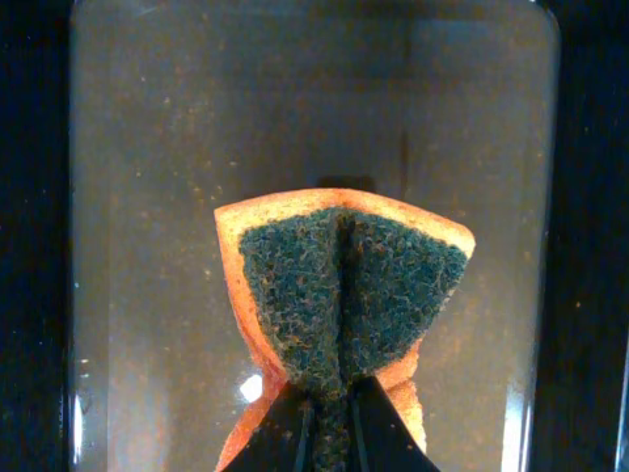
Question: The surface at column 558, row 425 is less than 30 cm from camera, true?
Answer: Yes.

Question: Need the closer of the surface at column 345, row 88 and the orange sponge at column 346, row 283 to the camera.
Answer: The orange sponge at column 346, row 283.

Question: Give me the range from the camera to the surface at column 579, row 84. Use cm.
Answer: 13.7 cm.

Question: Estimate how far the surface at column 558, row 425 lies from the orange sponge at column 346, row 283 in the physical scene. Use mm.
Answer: 110 mm.

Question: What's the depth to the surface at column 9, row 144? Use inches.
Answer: 5.1 in.

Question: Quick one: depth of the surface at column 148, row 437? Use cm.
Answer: 16.2 cm.

